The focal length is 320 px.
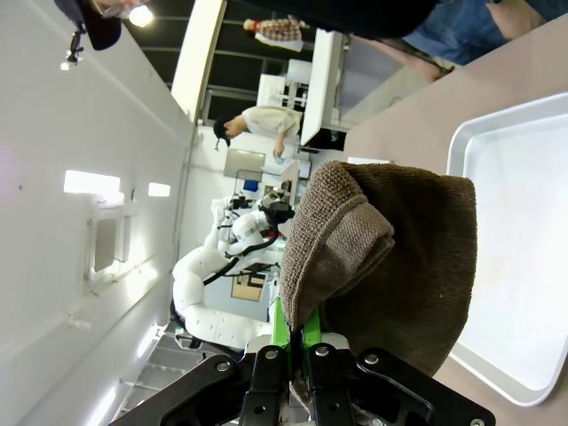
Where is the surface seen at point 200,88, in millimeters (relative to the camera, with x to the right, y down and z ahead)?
(-1606, -2518, 5689)

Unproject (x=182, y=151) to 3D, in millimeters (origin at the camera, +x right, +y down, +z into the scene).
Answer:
(-1818, -1234, 5500)

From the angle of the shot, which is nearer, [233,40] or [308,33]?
[308,33]

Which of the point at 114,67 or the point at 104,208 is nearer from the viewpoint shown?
the point at 114,67

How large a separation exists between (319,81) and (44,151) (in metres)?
1.901

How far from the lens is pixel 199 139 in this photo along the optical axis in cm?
593.1

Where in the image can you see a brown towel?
(390, 257)

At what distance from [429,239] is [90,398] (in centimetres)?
340.4

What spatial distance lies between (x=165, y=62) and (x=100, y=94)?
3.835 metres

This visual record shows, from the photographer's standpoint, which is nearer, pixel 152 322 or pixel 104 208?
pixel 104 208

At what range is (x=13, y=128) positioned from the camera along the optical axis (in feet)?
4.403

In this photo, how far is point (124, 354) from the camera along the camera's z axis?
3.368 m

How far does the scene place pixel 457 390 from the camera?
1.315ft

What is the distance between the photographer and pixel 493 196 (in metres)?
0.403

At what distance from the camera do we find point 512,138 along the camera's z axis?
36.6 cm

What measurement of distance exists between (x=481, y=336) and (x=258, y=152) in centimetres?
576.8

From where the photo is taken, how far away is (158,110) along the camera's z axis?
12.835ft

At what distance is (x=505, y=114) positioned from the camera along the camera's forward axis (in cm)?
35.5
